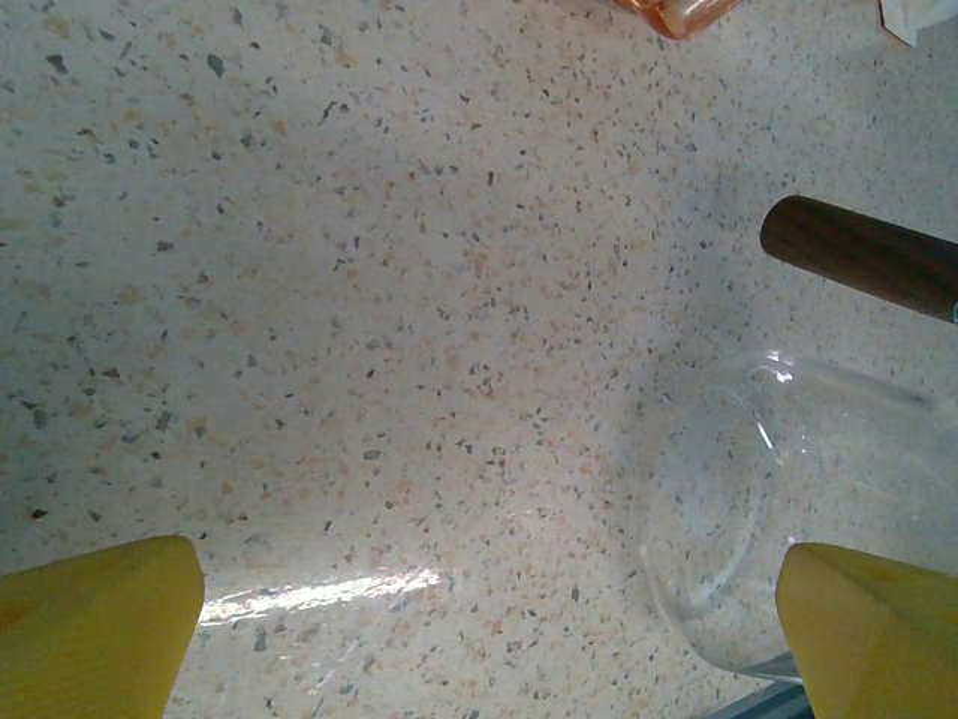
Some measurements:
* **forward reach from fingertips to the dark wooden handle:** 0.093 meters.
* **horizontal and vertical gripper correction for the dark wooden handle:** 0.118 meters right, 0.022 meters up.
